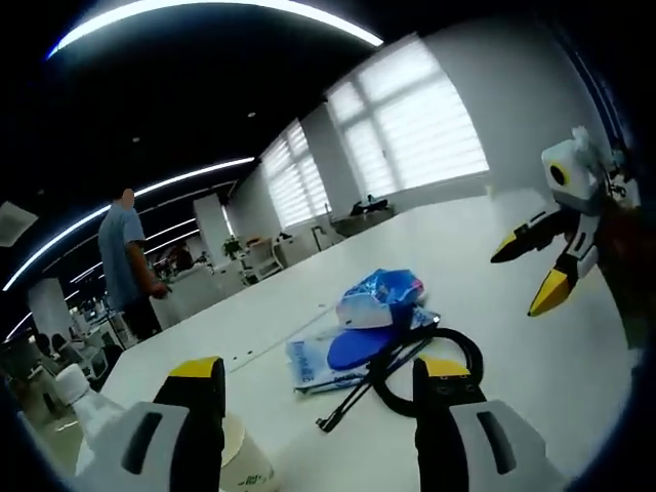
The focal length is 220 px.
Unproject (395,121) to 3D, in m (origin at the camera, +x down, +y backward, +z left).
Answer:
(-1.585, -1.997, -0.809)

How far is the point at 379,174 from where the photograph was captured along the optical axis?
2470mm

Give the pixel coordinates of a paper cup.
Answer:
[241,466]

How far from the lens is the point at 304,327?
429mm

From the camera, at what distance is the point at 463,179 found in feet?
5.567

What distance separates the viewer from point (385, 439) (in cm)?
14.6

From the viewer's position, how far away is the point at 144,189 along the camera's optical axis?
2749mm

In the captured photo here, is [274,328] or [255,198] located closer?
[274,328]

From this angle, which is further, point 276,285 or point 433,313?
point 276,285

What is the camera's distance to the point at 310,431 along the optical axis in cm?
18.3

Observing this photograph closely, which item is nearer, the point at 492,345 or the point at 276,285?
the point at 492,345

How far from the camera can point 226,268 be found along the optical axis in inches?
113.29

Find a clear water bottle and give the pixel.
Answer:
(77,395)

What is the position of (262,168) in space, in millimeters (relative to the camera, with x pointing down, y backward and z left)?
(-2176, -4646, 1433)

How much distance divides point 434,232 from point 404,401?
2.519 ft

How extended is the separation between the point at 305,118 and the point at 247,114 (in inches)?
37.77

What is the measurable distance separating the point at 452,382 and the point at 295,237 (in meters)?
3.521

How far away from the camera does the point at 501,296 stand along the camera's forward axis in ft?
0.862

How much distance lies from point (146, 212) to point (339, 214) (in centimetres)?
481.5

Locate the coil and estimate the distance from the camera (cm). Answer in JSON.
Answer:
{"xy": [474, 354], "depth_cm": 18.6}
